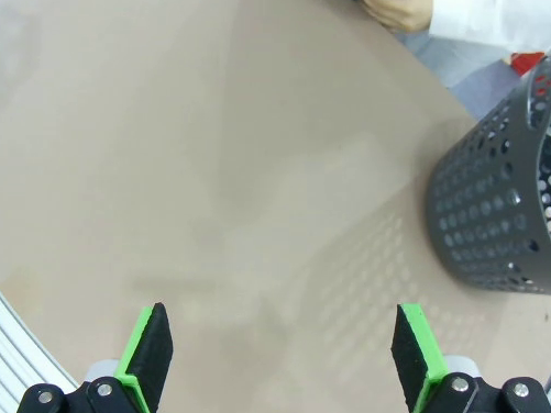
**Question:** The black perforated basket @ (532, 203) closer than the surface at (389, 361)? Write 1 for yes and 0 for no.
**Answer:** 1

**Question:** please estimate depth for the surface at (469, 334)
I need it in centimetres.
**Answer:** 44.4 cm.

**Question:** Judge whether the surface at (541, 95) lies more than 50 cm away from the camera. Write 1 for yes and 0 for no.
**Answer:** 0

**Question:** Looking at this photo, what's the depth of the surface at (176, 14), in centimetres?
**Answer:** 45.5 cm.

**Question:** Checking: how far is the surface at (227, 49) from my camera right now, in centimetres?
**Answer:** 45.8 cm.

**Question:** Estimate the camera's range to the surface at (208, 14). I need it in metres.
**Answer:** 0.464 m.

